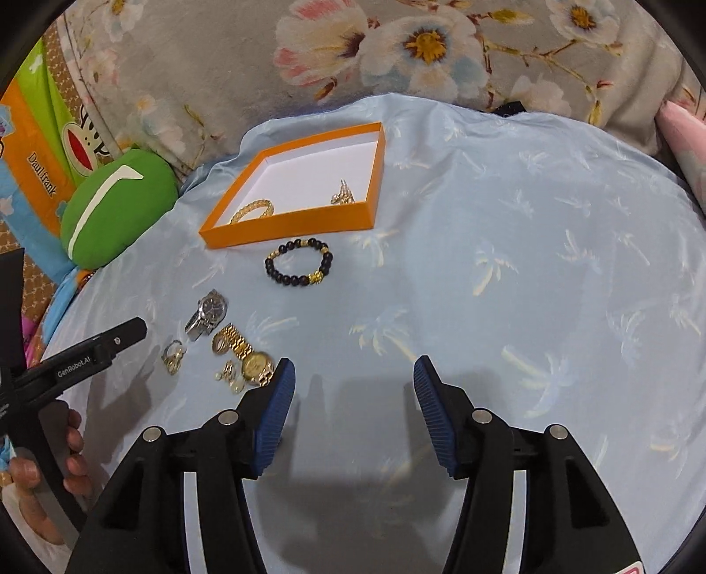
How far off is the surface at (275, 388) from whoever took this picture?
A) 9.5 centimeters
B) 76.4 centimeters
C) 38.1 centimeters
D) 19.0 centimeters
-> A
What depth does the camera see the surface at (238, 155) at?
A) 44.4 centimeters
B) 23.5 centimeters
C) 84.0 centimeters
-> A
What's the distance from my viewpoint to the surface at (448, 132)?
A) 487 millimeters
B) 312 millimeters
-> B
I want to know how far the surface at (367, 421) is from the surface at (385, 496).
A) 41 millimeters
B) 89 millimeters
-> A
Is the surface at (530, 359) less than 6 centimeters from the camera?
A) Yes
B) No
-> B
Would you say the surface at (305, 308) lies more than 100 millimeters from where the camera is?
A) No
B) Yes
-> B
